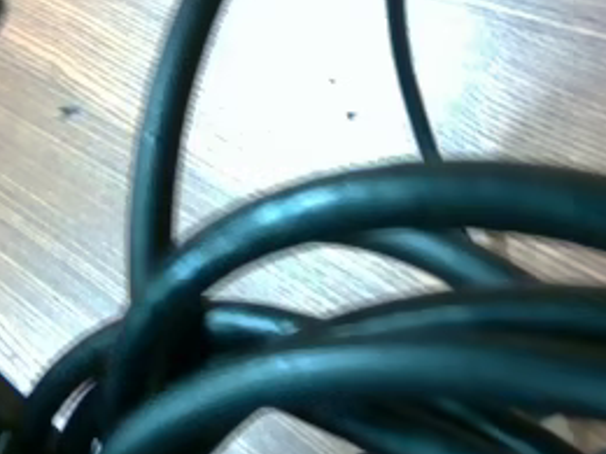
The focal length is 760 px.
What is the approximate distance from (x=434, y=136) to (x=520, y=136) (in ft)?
0.095

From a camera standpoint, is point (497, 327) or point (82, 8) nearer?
point (497, 327)

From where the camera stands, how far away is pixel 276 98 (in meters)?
0.309

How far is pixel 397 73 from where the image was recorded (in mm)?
285

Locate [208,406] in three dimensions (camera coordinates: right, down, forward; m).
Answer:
(-0.010, 0.019, 0.078)

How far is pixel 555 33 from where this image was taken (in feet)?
0.860

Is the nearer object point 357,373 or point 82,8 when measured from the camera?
point 357,373

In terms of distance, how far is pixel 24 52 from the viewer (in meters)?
0.383

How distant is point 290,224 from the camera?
76 mm

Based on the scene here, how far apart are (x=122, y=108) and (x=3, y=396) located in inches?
9.62

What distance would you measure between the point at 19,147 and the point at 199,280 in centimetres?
32.7

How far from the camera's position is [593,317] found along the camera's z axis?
0.072 meters

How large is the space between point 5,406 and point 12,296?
26.8cm

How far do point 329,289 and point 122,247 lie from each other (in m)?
0.103

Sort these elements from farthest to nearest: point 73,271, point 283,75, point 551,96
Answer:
point 73,271 > point 283,75 > point 551,96

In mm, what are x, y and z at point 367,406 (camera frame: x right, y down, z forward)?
(6, 18, 80)

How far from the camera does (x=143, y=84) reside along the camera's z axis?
1.123 feet

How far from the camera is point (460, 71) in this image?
0.275 meters

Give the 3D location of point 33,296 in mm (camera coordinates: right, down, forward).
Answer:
(-133, 35, 359)

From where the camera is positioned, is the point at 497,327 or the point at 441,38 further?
the point at 441,38

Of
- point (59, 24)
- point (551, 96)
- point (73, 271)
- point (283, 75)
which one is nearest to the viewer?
point (551, 96)

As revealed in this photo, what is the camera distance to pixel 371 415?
0.079 meters
